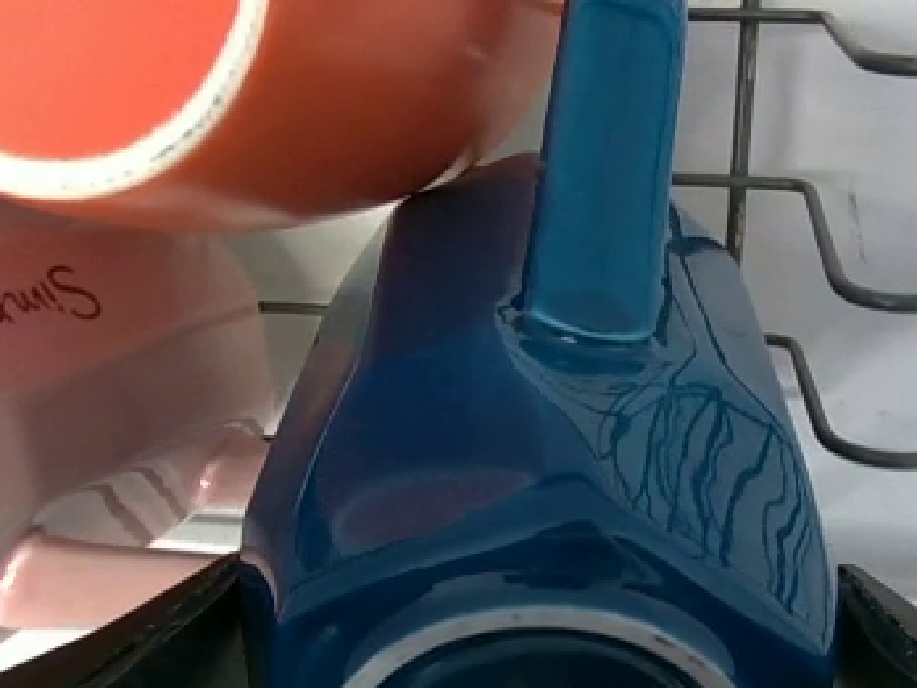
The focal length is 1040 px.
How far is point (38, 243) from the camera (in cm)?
16.6
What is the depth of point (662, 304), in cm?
12.6
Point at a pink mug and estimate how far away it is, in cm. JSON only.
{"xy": [3, 394], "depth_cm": 14.8}
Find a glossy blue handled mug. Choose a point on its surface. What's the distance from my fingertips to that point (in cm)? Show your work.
Where the fingertips would meet: at (548, 583), depth ≈ 14.9 cm
Glossy blue handled mug: at (536, 578), depth ≈ 9.7 cm
Forward = object depth − fingertip depth = 9.7 − 14.9 = -5.2 cm
Right of the fingertips ≈ 0.1 cm
Down from the fingertips ≈ -0.7 cm
Straight-line distance = √(forward² + right² + down²) = √((-5.2)² + 0.1² + (-0.7)²) = 5.2 cm
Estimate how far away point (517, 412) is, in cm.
10.7
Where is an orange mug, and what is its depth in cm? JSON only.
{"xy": [191, 25], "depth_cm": 10.3}
